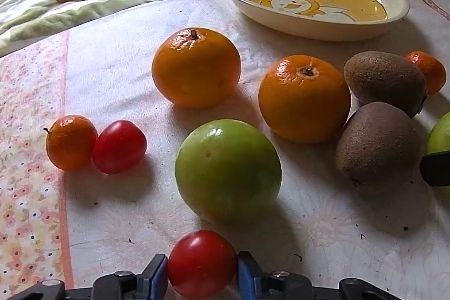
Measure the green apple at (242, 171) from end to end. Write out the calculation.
Actual size ~ 5.3 cm
Opposite edges: (174, 171), (281, 171)
Apparent size = 281 - 174 = 107 px
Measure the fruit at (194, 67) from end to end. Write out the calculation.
Actual size ~ 5.9 cm
Opposite edges: (151, 67), (240, 67)
Apparent size = 240 - 151 = 89 px
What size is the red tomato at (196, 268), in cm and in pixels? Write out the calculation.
Actual size ~ 3.1 cm
Opposite edges: (178, 292), (222, 238)
Apparent size = sqrt((222 - 178)**2 + (292 - 238)**2) = 70 px
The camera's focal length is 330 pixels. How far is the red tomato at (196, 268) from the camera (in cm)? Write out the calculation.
Depth = focal length * actual size / apparent size = 330 * 3.1 / 70 = 14.6 cm
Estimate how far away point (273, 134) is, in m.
0.210
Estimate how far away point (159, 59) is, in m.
0.204
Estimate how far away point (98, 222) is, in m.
0.189
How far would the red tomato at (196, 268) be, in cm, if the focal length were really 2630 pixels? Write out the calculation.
Depth = focal length * actual size / apparent size = 2630 * 3.1 / 70 = 116.5 cm
